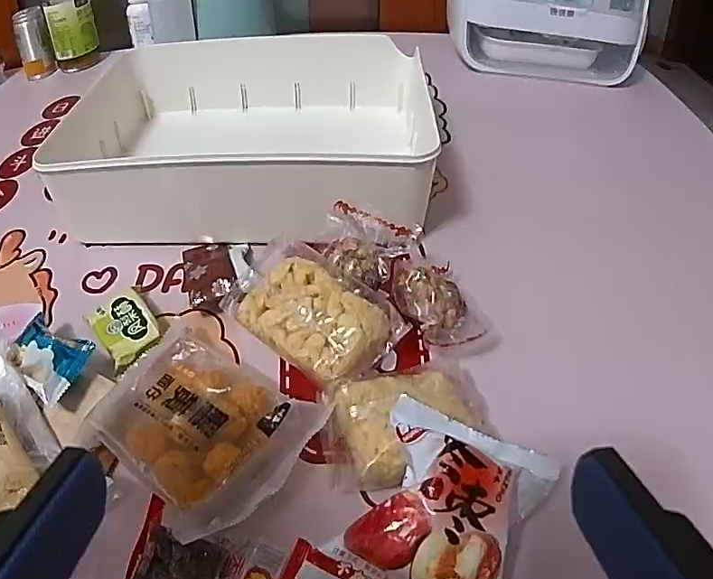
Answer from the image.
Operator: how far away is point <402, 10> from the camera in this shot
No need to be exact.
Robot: 77 cm.
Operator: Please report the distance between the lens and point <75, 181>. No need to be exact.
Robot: 37 cm.
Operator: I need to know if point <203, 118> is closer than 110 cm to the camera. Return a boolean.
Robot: True
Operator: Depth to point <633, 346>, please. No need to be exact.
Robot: 36 cm.
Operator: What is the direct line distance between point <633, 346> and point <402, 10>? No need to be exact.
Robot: 64 cm.
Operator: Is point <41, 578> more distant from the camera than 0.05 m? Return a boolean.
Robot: True
